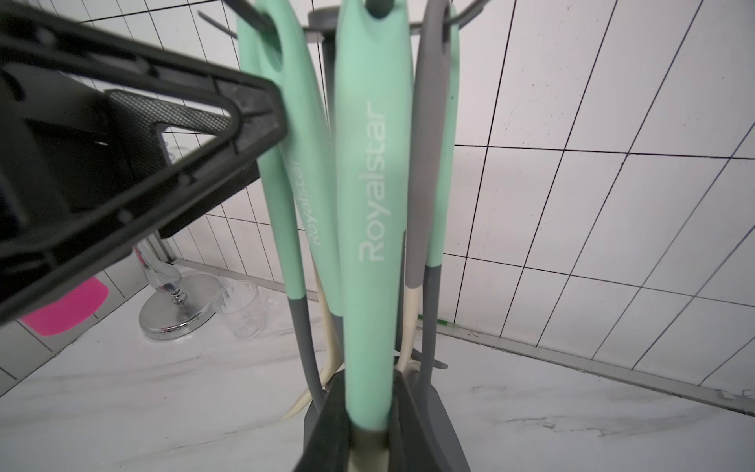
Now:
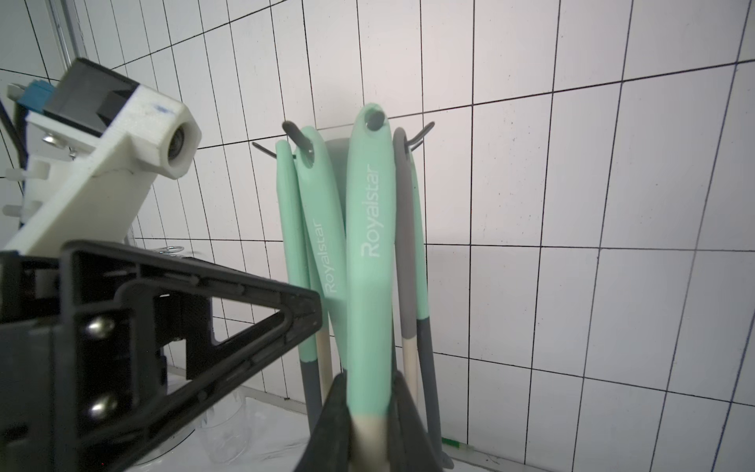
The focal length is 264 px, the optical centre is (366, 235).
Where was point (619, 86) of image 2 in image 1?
out of view
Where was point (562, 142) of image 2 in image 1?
[630, 14]
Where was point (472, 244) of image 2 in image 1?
[489, 146]
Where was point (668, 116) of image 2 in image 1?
out of view
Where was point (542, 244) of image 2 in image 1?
[566, 148]
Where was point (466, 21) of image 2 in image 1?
out of view
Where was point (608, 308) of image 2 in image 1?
[614, 215]
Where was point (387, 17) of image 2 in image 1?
out of view
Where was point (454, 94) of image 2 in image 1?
out of view
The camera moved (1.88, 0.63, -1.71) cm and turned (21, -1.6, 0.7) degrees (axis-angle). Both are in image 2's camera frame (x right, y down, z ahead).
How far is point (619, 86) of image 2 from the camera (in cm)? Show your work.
Match in image 1: out of view, so can't triangulate
Depth by eye ≈ 26.1 cm
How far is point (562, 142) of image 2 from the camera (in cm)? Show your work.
Match in image 1: (630, 14)
Lens distortion: small, but non-square pixels can throw off triangulation
Depth by eye ≈ 28.8 cm
